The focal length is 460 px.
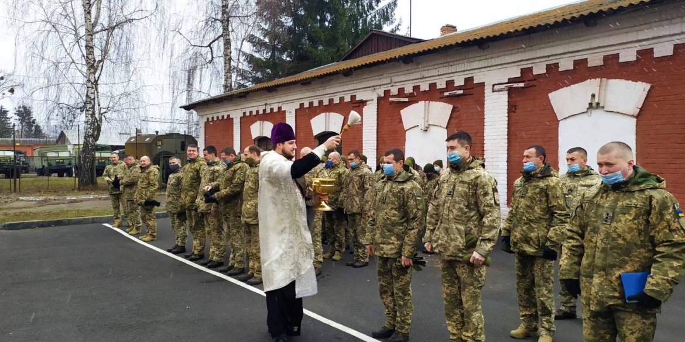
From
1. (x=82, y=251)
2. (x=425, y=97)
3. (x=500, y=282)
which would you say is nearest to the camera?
(x=500, y=282)

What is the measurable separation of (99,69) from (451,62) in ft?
59.1

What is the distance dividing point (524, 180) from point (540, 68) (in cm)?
545

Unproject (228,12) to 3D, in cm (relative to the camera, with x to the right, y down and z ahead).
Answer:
(-558, -778, 2244)

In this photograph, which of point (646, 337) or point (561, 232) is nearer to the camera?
point (646, 337)

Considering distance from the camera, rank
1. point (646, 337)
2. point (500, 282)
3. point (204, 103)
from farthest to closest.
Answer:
point (204, 103) > point (500, 282) > point (646, 337)

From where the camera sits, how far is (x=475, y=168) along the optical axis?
13.3ft

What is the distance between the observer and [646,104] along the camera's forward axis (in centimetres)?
781

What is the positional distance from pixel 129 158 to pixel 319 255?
258 inches

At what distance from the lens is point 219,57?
23.6 m

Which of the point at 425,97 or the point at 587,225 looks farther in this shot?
the point at 425,97

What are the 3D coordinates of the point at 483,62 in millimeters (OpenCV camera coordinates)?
(3132, -2422, 10180)

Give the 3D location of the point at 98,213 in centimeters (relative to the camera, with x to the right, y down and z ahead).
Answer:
(-736, 129, 1380)

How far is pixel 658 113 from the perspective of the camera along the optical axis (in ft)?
25.1

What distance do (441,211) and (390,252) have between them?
0.63 meters

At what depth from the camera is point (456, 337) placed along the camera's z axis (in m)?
3.94

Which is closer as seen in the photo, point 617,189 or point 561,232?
point 617,189

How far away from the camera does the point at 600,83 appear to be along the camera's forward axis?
8.34 meters

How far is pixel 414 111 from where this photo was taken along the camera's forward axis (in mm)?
11609

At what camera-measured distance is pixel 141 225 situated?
1220cm

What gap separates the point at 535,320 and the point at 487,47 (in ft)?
23.0

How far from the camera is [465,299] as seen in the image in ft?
12.6

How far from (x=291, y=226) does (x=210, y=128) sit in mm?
17571
